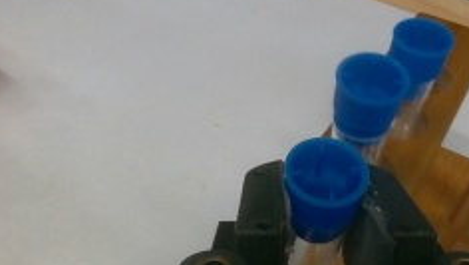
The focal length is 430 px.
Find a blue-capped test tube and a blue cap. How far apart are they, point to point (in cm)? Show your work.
Blue-capped test tube: at (422, 40), depth ≈ 11.8 cm
Blue cap: at (324, 164), depth ≈ 8.3 cm
Offset in the image plane ≈ 4.6 cm
Depth offset = 11.8 - 8.3 = 3.5 cm
Distance = sqrt(offset in the image plane^2 + depth offset^2) = sqrt(4.6^2 + 3.5^2) = 5.8 cm
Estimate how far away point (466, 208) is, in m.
0.159
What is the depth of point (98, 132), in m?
0.259
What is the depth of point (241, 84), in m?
0.293
